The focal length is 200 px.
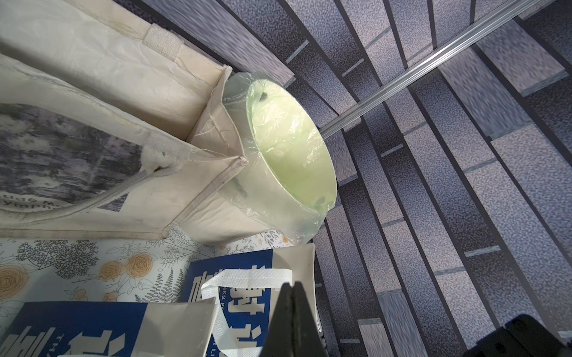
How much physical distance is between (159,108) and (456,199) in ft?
2.325

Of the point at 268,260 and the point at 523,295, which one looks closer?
the point at 268,260

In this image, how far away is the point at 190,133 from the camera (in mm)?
361

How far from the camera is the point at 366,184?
27.65 inches

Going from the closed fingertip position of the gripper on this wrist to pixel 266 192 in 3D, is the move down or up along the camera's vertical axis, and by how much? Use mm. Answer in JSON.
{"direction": "up", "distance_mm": 31}

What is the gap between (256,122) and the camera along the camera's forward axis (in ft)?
1.489

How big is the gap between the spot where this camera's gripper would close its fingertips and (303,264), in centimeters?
23.8

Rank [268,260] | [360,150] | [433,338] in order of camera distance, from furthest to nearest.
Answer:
[360,150], [433,338], [268,260]

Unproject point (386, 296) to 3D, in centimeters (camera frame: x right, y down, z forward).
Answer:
(29.8, 34.1, 61.5)

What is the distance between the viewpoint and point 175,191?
30.1 cm

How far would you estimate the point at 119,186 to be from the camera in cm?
22.0

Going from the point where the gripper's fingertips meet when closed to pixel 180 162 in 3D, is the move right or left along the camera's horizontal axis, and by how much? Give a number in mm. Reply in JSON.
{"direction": "left", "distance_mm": 108}

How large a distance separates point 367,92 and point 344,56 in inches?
7.81

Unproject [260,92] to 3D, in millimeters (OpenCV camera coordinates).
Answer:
(-52, -144, 365)

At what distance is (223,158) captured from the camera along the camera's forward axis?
0.753ft

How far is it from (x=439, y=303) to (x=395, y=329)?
147mm

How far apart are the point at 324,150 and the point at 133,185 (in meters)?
0.381

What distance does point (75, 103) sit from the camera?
164 millimetres

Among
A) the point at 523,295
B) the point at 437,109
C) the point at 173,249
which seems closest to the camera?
the point at 173,249

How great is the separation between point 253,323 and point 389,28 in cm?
68.2

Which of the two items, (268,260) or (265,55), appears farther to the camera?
(265,55)

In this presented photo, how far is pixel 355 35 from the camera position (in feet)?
1.679

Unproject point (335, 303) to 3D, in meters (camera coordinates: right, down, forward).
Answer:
(0.164, 0.418, 0.708)

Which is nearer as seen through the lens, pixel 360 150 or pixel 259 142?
pixel 259 142

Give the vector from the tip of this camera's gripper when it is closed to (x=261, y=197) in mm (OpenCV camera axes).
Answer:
(-41, -22, 201)

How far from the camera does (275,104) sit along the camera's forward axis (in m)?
0.446

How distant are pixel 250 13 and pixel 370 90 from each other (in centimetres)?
46.9
